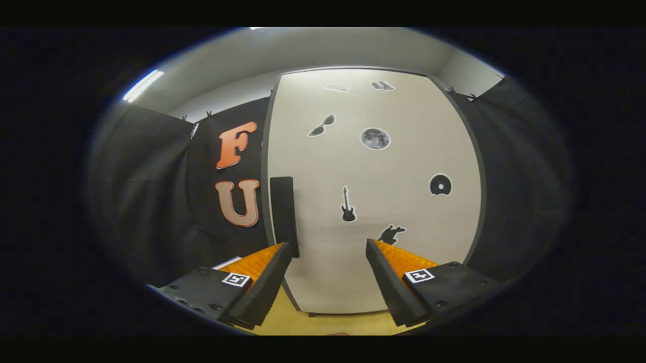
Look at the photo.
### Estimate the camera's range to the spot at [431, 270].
The depth is 7 centimetres.

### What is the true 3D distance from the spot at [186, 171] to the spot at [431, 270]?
129 centimetres or so.

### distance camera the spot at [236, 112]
89 centimetres.

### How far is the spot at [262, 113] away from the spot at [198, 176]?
I'd say 62 centimetres.

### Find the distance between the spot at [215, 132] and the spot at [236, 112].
It's about 21 centimetres.

